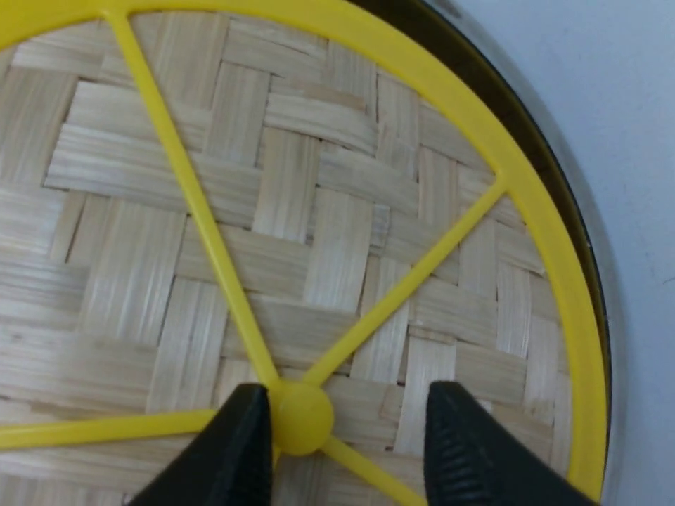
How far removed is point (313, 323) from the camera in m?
0.130

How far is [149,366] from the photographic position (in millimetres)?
116

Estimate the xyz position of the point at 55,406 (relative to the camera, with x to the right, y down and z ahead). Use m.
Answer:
(-0.049, 0.027, 0.110)

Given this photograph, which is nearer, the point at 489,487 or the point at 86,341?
the point at 489,487

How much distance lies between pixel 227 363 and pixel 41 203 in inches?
1.78

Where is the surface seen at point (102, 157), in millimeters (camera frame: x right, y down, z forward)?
(-46, -19, 124)

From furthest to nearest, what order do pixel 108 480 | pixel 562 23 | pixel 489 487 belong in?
pixel 562 23
pixel 108 480
pixel 489 487

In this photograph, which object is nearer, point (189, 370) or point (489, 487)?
point (489, 487)

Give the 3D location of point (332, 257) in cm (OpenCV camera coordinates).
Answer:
(-0.1, 0.1, 13.6)

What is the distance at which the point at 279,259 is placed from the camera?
0.131 meters

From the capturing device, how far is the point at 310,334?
12.9cm

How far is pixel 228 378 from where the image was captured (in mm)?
121

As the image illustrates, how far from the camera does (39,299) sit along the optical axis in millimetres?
113

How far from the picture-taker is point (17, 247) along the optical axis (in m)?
0.114

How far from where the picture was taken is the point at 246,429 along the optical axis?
0.095 meters

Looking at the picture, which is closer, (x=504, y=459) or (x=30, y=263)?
(x=504, y=459)

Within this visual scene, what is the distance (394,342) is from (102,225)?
0.210 feet

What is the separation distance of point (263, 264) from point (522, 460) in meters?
0.065

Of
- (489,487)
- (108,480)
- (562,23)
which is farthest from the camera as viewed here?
(562,23)

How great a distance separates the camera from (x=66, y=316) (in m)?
0.113

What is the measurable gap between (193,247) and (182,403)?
3.0 cm

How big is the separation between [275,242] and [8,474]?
63mm

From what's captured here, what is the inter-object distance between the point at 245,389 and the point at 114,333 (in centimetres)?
2.7
